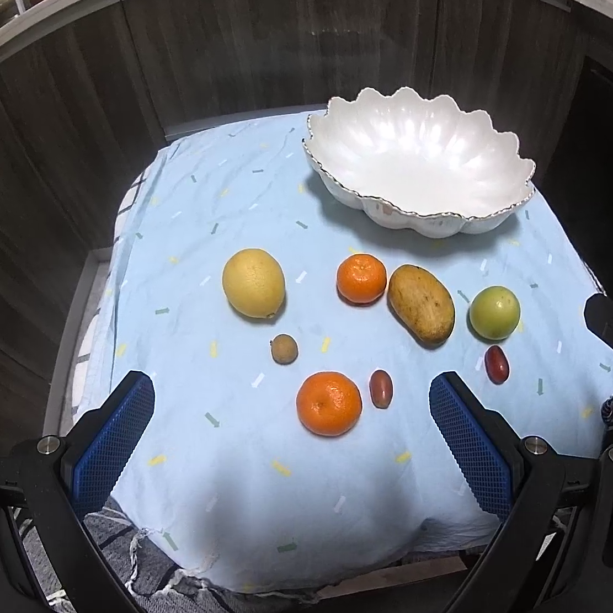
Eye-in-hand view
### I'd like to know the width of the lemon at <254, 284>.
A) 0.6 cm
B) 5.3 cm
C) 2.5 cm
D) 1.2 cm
B

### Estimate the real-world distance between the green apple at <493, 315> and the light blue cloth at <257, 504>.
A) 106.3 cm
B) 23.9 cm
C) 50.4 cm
B

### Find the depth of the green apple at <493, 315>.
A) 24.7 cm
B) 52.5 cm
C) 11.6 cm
A

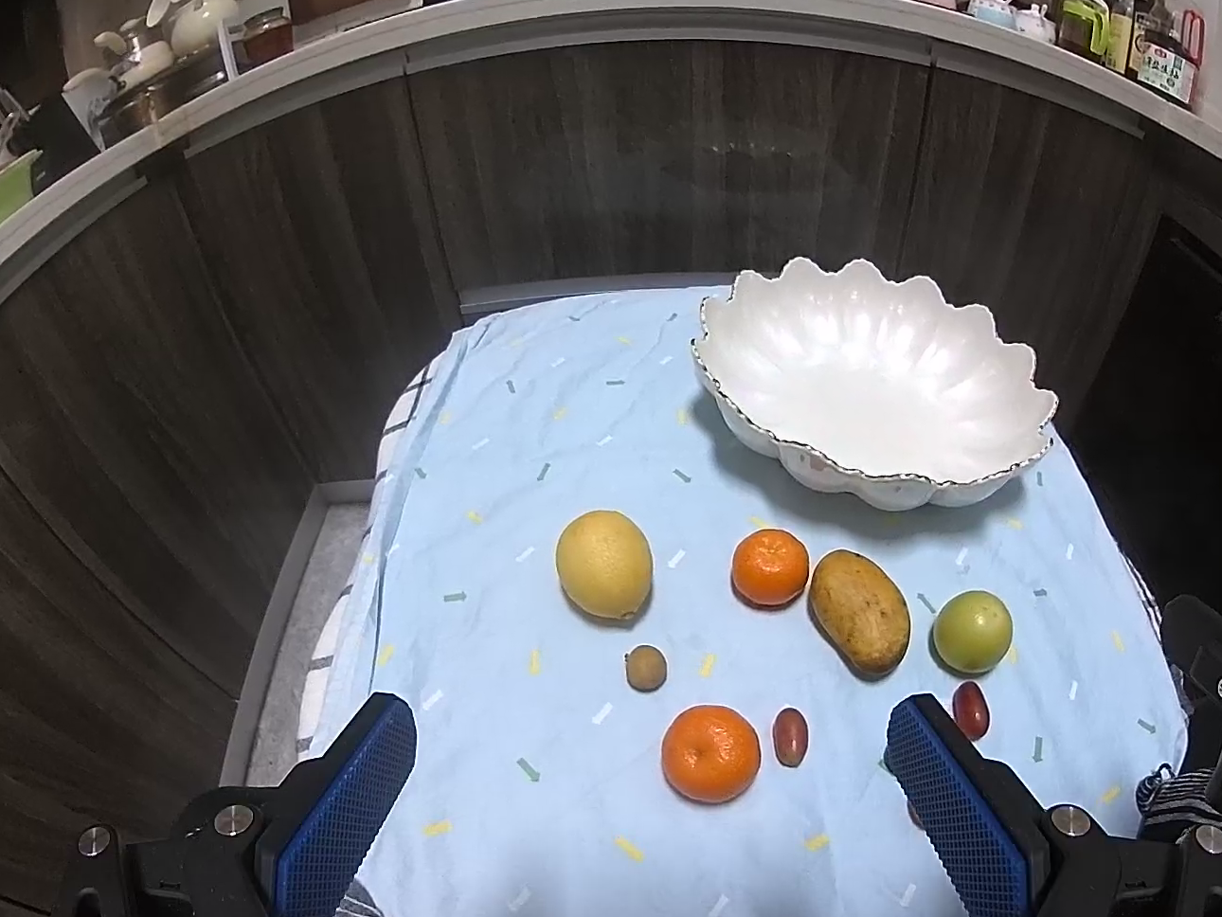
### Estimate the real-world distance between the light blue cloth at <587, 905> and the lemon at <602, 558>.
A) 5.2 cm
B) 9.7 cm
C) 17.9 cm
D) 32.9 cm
C

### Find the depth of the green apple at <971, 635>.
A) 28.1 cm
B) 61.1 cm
A

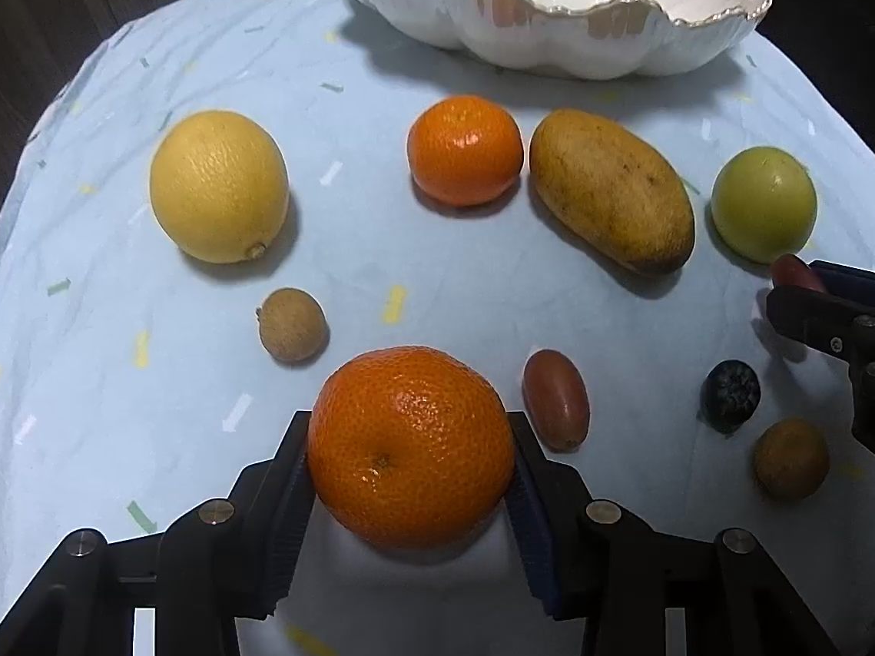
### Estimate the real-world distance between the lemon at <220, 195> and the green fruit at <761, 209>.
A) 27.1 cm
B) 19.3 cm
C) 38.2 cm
B

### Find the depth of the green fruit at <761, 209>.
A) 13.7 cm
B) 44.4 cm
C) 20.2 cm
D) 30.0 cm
A

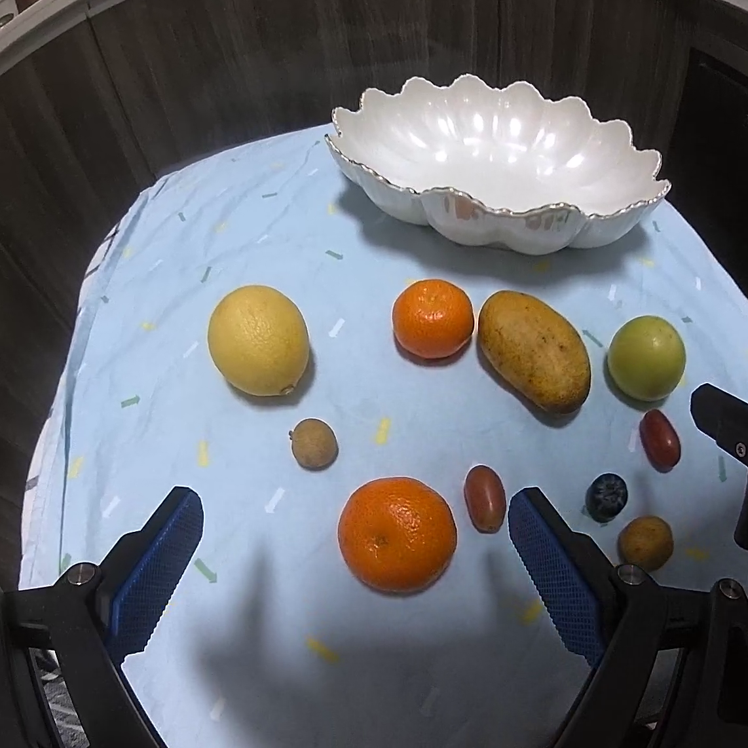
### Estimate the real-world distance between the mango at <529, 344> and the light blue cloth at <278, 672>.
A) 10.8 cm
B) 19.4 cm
B

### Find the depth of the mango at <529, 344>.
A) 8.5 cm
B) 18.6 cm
B

